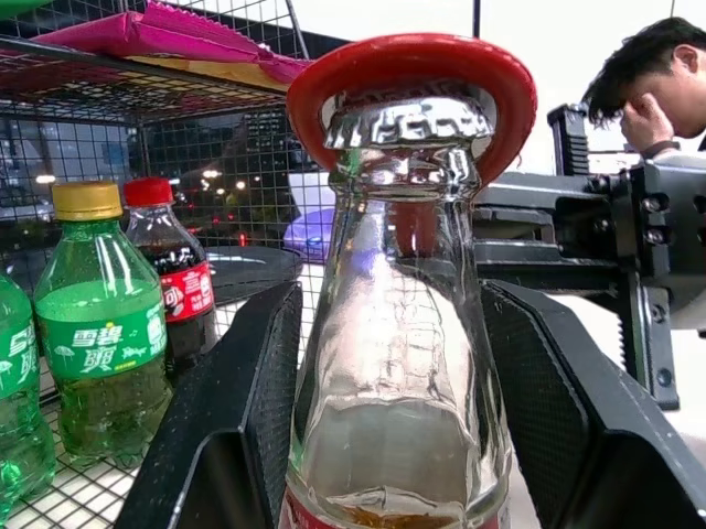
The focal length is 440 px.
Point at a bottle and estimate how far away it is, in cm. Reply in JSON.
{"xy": [99, 305], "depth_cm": 21.8}
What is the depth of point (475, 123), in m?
0.080
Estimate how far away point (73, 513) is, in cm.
22.3
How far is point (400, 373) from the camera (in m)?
0.085
